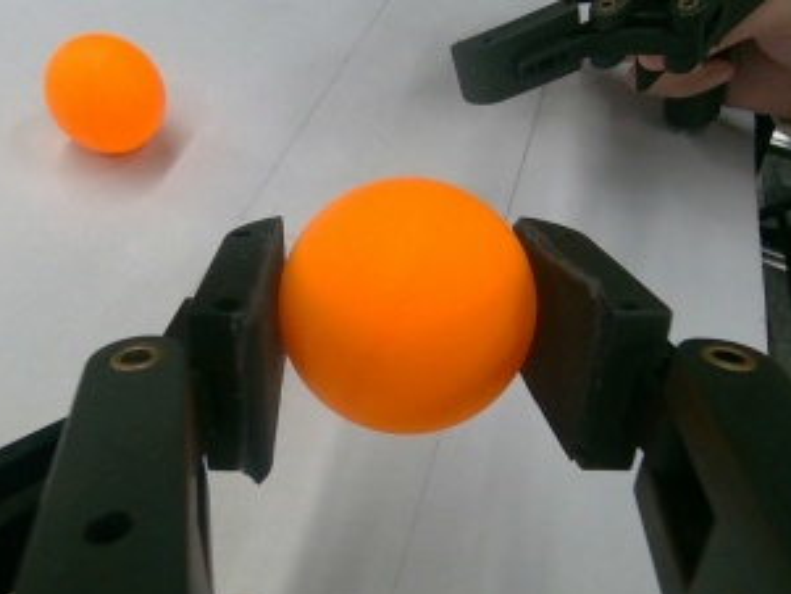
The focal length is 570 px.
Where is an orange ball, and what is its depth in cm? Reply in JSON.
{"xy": [106, 88], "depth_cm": 18.8}
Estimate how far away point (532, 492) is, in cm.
17.1
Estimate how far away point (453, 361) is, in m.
0.072
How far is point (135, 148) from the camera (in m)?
0.210
